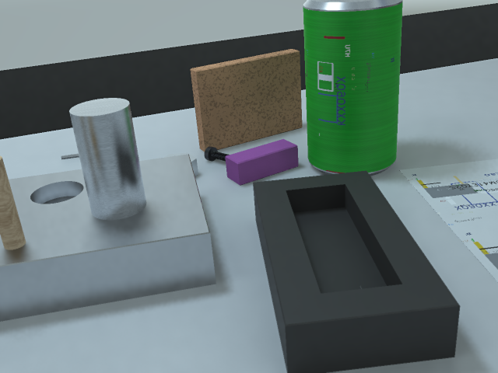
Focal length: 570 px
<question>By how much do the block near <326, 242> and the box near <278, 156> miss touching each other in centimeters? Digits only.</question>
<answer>5.4</answer>
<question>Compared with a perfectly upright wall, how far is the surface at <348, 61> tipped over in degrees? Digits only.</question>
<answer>0</answer>
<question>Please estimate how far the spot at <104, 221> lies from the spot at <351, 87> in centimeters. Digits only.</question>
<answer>18.2</answer>
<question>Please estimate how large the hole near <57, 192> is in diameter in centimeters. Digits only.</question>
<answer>3.2</answer>
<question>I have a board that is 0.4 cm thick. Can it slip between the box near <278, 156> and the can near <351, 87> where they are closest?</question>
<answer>Yes.</answer>
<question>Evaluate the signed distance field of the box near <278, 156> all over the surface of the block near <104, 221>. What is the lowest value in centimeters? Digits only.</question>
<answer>3.3</answer>
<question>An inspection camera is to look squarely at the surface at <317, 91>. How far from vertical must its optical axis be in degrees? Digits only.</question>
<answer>90</answer>
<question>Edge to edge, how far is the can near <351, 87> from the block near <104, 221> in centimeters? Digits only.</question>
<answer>9.1</answer>
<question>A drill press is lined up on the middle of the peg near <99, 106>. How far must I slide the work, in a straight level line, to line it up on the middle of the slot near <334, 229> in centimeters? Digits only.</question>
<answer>12.2</answer>
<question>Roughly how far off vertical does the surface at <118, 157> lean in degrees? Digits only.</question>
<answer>0</answer>
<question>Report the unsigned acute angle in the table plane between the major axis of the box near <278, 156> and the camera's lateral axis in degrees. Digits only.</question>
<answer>32</answer>
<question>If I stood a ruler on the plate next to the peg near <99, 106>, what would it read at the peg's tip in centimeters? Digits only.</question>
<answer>5.9</answer>
